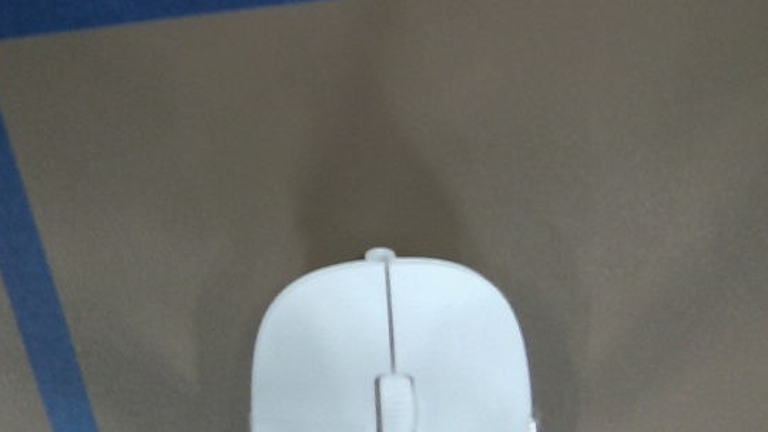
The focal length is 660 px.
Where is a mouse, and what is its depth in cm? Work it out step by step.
Pixel: (391, 368)
Edge pixels: (252, 369), (527, 369)
Size in the image = 527 - 252 = 275 px
Physical size: about 5.3 cm
Depth = focal length * physical size / size in the image = 660 * 5.3 / 275 = 12.7 cm
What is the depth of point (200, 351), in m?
0.147
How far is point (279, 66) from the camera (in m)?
0.127
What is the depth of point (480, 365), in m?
0.127
